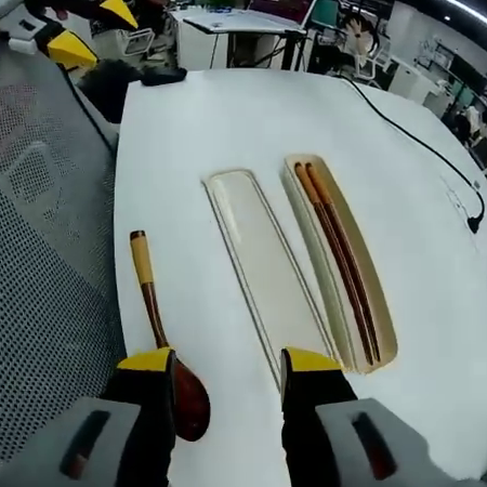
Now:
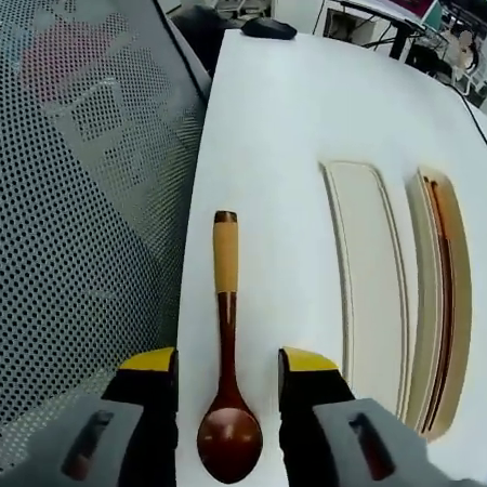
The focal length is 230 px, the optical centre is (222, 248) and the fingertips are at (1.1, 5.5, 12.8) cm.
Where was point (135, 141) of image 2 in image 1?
[68, 192]
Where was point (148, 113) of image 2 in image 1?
[73, 169]
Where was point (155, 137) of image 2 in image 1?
[81, 188]
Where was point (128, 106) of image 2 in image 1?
[56, 164]
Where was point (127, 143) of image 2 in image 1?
[62, 195]
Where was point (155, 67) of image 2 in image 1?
[72, 131]
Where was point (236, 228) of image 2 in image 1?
[145, 240]
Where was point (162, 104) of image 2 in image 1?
[82, 160]
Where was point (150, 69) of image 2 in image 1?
[68, 130]
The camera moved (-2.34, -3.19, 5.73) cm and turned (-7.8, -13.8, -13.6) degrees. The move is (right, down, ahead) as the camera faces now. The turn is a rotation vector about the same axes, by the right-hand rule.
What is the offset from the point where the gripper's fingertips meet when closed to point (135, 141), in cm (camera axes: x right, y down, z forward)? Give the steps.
Same point in image 1: (68, 192)
Lens distortion: too large to triangulate
Depth ~ 14.8 cm
Right of the camera ~ -6.4 cm
Down from the camera ~ -8.0 cm
Offset = (right, down, depth) - fingertips = (-6.4, -8.0, 14.8) - (1.1, 5.5, 12.8) = (-7.5, -13.5, 2.0) cm
Between the fingers? no
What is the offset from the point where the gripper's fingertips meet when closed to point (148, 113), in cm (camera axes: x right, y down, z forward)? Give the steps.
Same point in image 1: (73, 169)
Lens distortion: too large to triangulate
Depth ~ 15.6 cm
Right of the camera ~ -6.0 cm
Down from the camera ~ -11.1 cm
Offset = (right, down, depth) - fingertips = (-6.0, -11.1, 15.6) - (1.1, 5.5, 12.8) = (-7.1, -16.6, 2.8) cm
Between the fingers? no
